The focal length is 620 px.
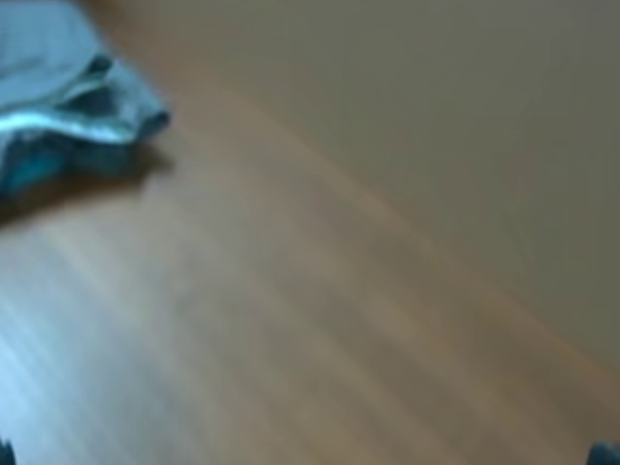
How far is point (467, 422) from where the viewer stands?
518mm

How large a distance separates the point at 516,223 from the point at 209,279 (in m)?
0.32

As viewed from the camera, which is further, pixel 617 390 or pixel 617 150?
pixel 617 390

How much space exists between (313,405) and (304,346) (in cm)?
6.0

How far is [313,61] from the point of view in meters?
0.77

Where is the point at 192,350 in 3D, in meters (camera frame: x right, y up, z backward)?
(-0.095, -0.095, -0.494)

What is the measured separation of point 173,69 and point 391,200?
372 mm

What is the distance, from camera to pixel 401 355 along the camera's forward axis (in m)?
0.56

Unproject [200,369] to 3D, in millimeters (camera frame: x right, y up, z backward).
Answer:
(-87, -108, -481)

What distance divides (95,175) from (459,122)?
0.38 metres

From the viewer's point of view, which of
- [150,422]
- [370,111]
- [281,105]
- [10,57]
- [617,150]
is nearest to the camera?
[150,422]

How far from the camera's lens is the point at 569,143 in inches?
22.78

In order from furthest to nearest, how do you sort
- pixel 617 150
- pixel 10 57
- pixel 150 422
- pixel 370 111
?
pixel 370 111
pixel 10 57
pixel 617 150
pixel 150 422

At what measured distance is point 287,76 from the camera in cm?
80.6

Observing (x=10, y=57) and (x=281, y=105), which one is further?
(x=281, y=105)

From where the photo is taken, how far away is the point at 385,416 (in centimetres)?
49.7

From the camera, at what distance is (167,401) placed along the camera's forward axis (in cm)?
44.9

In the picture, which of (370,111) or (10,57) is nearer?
(10,57)

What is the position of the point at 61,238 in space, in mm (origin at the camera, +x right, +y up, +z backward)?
(-223, -5, -549)

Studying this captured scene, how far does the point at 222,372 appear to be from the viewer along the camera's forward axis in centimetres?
48.4

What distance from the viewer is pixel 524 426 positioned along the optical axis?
1.750ft

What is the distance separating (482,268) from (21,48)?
1.808 ft

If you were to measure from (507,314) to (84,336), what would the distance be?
0.42 m
